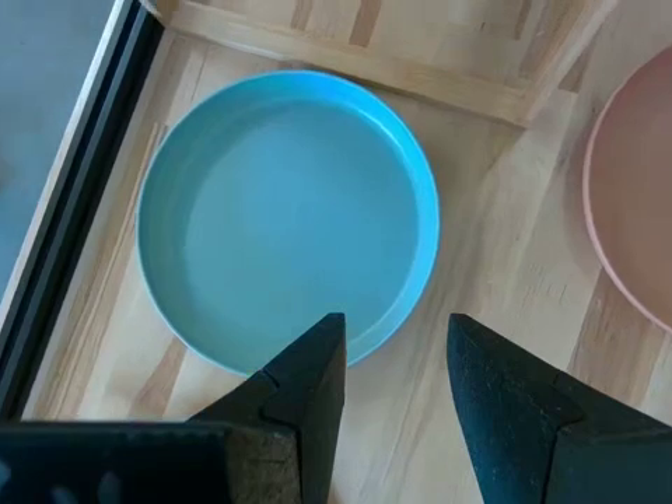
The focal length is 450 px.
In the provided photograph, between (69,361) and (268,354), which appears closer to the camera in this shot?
(268,354)

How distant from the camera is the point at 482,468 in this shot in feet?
0.274

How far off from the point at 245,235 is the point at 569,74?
225 millimetres

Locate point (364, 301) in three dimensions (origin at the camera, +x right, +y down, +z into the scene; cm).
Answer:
(1.8, 3.0, 27.7)

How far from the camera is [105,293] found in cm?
31.2

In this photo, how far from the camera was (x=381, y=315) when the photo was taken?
0.898 feet

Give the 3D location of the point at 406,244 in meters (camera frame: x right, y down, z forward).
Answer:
(0.043, -0.005, 0.275)

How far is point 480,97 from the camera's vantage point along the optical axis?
273mm

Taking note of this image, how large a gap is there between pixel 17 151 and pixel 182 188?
1.369m

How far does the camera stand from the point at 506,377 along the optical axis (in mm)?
73

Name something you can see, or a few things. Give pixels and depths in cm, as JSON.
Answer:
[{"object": "blue plate", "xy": [287, 228], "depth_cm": 29.2}]

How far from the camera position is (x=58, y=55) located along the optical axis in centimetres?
136.6

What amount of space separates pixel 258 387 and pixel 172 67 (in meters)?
0.305

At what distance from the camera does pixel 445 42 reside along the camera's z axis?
284 millimetres

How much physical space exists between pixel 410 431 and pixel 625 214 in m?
0.179

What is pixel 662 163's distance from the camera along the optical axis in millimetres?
251

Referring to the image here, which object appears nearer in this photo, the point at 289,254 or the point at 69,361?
the point at 289,254

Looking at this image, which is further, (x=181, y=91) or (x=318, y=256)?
(x=181, y=91)
